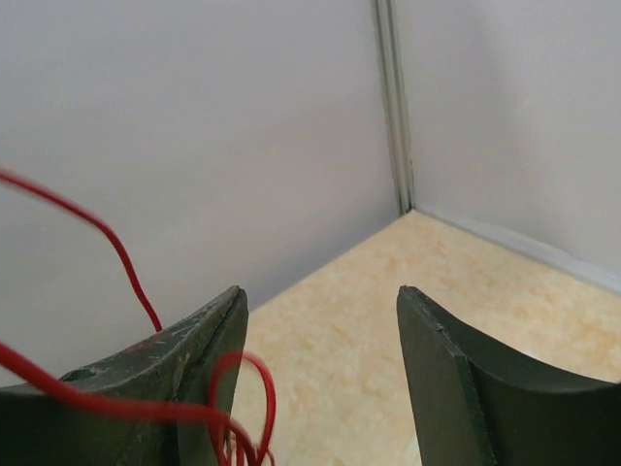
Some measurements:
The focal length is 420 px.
Depth check: which is nearer the camera, the spot at [477, 272] or the spot at [5, 330]?
It looks like the spot at [5, 330] is nearer.

Tell me which of the spot at [473, 350] and the spot at [386, 20] sits nearer to the lens.
The spot at [473, 350] is closest.

whether the spot at [32, 333] is farther from the viewer than the spot at [473, 224]
Reply YES or NO.
NO

Checking: how far is the spot at [311, 110] from my camera right now?
I'd say 72.4 centimeters.

